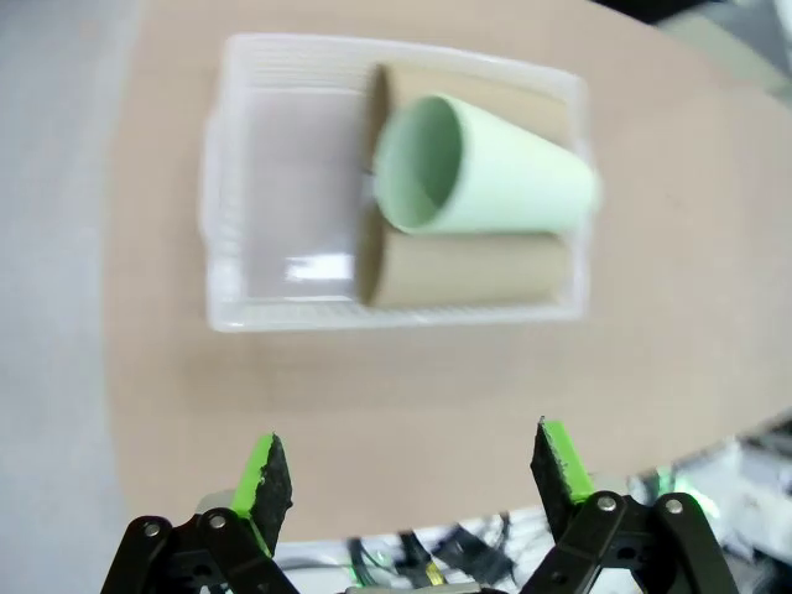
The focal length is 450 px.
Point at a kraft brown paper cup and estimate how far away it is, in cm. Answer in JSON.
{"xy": [402, 271], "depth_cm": 29.8}
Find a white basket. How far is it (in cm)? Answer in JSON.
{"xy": [285, 197], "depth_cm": 36.0}
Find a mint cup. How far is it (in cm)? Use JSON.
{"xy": [496, 182], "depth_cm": 26.0}
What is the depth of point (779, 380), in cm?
58.0
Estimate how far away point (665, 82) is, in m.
0.449
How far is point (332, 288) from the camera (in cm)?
37.5
